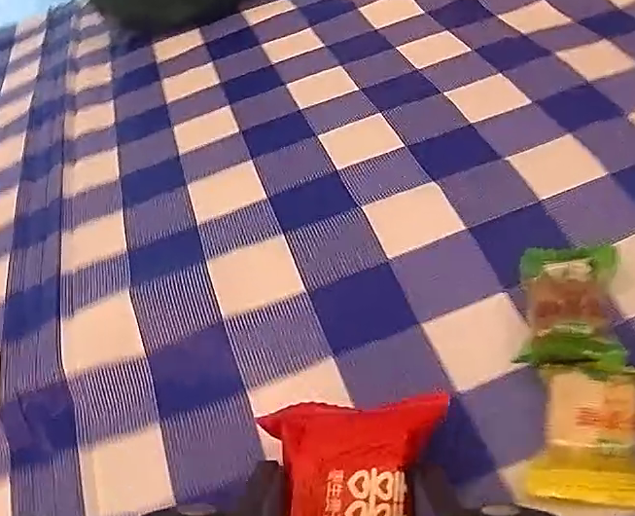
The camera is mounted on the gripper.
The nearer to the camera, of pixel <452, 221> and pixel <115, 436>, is pixel <115, 436>.
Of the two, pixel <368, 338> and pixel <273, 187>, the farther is pixel <273, 187>.
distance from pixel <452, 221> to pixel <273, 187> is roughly 3 inches
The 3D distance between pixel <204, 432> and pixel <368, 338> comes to 2 inches.
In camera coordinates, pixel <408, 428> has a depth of 6 inches.
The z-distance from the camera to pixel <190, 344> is 9 inches.
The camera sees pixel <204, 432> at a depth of 8 inches.
